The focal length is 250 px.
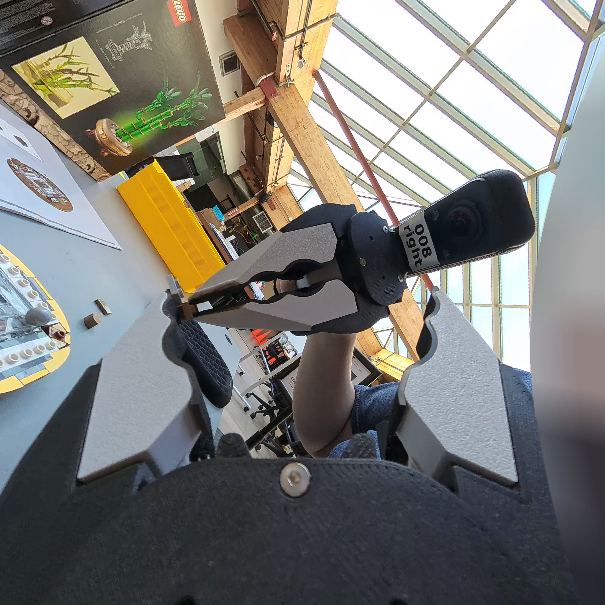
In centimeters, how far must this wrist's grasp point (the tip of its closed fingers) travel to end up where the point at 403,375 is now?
9.0

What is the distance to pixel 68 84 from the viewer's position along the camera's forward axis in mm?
319

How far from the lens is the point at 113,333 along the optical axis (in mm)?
234

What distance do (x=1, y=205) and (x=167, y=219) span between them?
38.3cm

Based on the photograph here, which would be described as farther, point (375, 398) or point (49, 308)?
point (375, 398)

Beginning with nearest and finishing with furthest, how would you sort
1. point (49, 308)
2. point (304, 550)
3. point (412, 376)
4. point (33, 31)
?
point (304, 550), point (412, 376), point (49, 308), point (33, 31)

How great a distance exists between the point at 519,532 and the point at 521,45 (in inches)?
207.06

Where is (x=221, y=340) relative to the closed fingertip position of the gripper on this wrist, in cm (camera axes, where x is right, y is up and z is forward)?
(-19.8, -10.8, 46.7)

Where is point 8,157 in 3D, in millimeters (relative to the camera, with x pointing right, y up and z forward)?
(-280, 138, 242)

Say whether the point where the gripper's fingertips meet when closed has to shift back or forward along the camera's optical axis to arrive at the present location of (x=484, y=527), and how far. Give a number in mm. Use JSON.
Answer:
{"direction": "back", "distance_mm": 109}

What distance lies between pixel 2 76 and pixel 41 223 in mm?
210

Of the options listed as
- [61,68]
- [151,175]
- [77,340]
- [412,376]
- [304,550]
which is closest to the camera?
[304,550]

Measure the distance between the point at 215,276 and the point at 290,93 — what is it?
557.7 cm

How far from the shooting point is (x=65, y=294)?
205 millimetres

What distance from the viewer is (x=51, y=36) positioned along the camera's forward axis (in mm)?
280

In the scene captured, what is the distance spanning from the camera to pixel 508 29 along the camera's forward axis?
3128mm

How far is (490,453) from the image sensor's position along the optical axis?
0.058m

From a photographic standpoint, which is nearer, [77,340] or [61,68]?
[77,340]

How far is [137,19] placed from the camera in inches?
12.07

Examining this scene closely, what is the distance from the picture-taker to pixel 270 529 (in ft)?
0.144

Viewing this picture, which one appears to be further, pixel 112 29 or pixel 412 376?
pixel 112 29

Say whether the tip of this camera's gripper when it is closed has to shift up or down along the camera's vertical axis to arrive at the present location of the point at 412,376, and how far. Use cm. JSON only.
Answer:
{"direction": "down", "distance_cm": 3.7}

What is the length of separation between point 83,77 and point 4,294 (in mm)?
360

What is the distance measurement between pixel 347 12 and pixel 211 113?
5.457 meters

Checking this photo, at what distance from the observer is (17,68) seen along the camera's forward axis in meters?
0.284

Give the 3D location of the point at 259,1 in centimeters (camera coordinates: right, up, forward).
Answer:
(-60.1, 420.3, 354.7)

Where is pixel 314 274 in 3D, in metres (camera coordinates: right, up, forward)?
(0.010, 0.022, 0.204)
